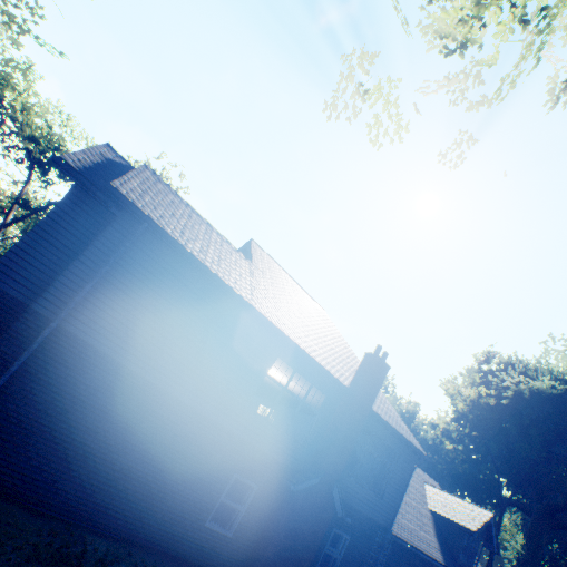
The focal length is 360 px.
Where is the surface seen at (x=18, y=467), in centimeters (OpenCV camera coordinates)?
(-591, 414, 799)

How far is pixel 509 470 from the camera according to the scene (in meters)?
38.9

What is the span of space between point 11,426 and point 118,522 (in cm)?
357

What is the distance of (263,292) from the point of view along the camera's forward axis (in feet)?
42.7

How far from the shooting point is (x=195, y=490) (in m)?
9.98

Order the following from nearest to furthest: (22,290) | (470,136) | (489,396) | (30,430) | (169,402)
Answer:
(470,136), (30,430), (22,290), (169,402), (489,396)

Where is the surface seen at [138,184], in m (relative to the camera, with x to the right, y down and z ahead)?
(-4.17, -2.82, 10.82)

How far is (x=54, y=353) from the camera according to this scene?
337 inches

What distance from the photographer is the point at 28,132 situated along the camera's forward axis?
93.4ft

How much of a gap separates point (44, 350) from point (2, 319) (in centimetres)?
119

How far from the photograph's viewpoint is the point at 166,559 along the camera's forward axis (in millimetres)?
8920

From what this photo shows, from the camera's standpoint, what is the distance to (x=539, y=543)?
37.2 meters

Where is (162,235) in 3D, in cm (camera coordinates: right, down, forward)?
(-321, -123, 979)

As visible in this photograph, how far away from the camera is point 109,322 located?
9253mm

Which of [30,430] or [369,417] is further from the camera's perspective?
[369,417]

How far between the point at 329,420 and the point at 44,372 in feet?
29.4

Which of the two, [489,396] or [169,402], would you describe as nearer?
[169,402]

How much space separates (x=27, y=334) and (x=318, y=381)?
862 centimetres

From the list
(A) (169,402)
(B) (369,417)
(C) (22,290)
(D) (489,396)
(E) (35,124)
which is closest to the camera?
(C) (22,290)

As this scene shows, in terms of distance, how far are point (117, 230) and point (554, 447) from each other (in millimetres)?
44861

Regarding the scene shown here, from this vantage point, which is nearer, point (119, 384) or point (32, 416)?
point (32, 416)

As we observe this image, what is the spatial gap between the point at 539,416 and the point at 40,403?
4533cm

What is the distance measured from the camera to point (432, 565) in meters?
15.4
